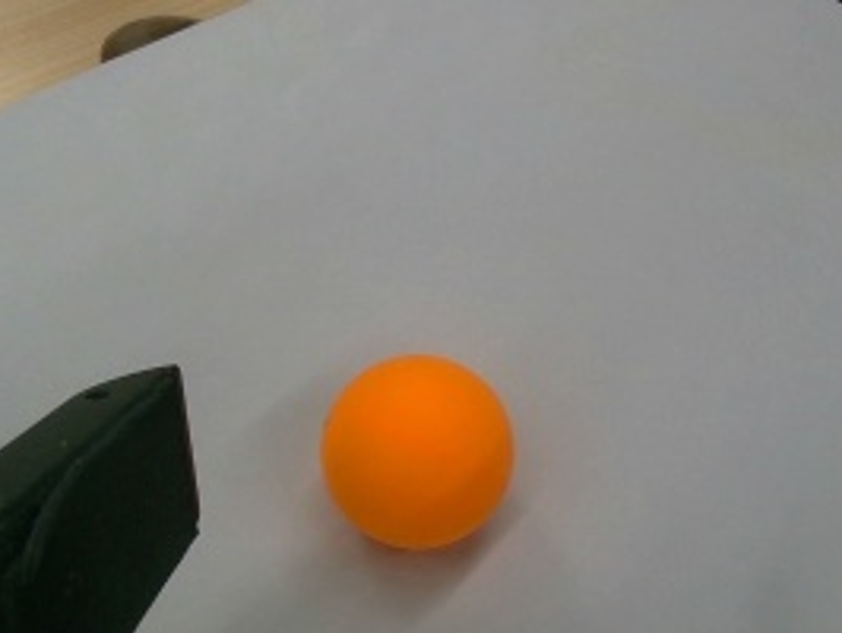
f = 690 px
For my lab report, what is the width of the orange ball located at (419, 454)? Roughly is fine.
4 cm
